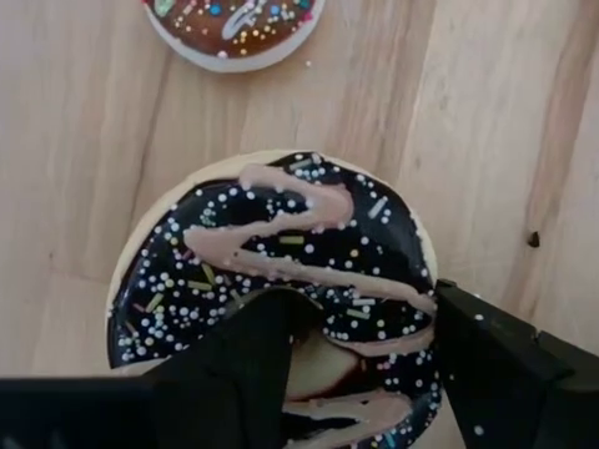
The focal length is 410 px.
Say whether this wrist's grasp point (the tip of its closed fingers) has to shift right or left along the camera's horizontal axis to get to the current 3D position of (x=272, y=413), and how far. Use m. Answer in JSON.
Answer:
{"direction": "left", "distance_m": 0.022}

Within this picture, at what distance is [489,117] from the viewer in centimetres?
10.3

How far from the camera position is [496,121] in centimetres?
10.3

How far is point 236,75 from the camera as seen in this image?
0.348ft

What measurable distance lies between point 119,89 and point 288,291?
71 millimetres

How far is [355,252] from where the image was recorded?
3.28 inches

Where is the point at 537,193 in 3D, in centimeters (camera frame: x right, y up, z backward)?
(6.4, 0.8, -10.4)

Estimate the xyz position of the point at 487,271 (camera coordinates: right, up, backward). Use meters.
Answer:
(0.051, -0.013, -0.106)

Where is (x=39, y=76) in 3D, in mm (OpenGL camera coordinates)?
(-68, 39, -109)

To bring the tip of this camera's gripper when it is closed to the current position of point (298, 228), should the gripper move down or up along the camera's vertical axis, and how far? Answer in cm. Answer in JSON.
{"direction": "up", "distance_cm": 1.8}

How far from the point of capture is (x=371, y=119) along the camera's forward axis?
10.5 centimetres

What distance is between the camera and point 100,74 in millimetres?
108

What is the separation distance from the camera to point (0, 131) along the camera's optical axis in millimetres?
110

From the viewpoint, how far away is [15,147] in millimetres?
110

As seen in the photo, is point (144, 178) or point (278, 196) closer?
point (278, 196)

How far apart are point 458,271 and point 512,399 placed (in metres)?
0.045

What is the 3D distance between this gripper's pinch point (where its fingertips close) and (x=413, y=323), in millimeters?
24

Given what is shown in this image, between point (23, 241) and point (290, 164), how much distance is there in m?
0.080

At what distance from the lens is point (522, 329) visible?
0.074m

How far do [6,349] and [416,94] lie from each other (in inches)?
5.16

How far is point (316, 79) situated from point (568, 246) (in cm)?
8.1

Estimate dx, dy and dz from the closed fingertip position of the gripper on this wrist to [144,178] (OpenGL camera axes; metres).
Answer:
(-0.058, 0.031, -0.001)

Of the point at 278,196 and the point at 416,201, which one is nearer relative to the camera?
the point at 278,196

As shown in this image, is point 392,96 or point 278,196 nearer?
point 278,196
